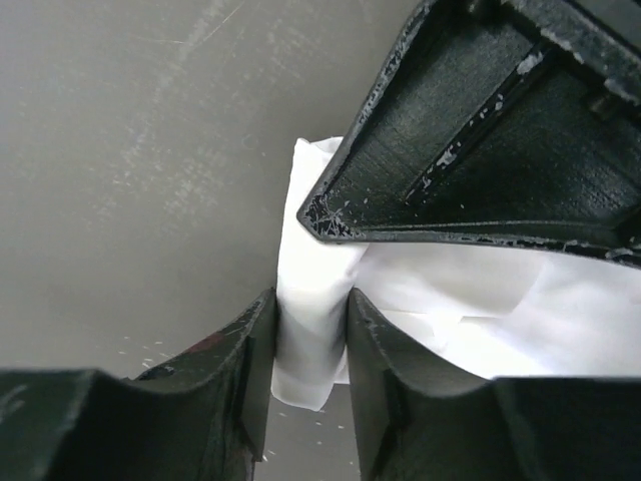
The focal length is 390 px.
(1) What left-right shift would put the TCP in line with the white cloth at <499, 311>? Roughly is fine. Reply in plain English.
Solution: 8 cm to the right, roughly.
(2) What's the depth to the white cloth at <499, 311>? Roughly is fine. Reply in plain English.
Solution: About 16 cm.
